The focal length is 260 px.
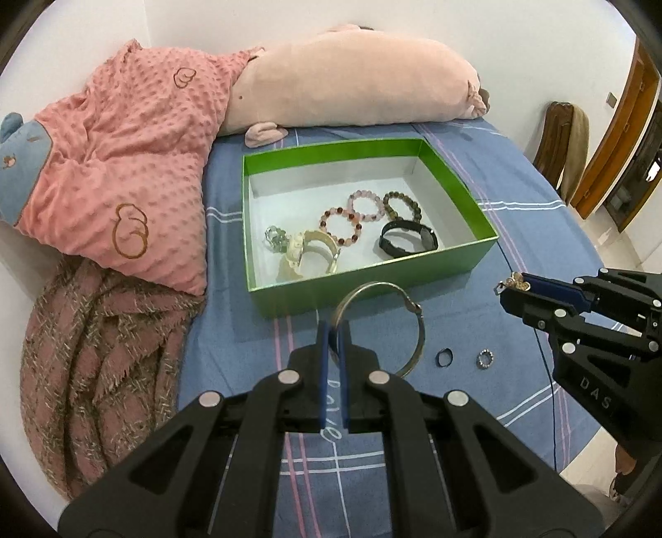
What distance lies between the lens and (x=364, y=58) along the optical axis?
1.255ft

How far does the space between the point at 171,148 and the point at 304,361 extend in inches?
15.46

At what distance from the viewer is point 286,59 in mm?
390

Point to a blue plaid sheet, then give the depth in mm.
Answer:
(516,232), 352 mm

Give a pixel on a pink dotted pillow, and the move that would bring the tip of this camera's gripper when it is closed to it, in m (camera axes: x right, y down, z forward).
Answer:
(124, 165), offset (-0.253, -0.155, 0.087)

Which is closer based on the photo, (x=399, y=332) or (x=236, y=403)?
(x=236, y=403)

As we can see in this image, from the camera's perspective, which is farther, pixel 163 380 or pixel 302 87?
pixel 302 87

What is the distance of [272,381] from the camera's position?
0.241ft

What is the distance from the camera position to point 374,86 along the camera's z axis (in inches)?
15.89

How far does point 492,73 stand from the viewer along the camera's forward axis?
1.867 feet

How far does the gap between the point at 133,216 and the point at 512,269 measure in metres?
0.488

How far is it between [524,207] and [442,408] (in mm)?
501

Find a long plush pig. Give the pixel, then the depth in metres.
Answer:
[351,83], 0.399 metres

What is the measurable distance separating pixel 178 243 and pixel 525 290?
1.017 feet

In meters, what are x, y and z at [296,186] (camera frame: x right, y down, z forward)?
(-0.051, -0.117, 0.371)

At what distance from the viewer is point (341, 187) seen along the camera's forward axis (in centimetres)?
38.0

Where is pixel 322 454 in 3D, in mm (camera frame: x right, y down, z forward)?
(-8, 182, 193)

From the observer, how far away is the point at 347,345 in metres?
0.099

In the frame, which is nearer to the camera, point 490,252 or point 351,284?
point 351,284

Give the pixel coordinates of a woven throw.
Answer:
(95, 372)

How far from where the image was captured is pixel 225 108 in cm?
38.9
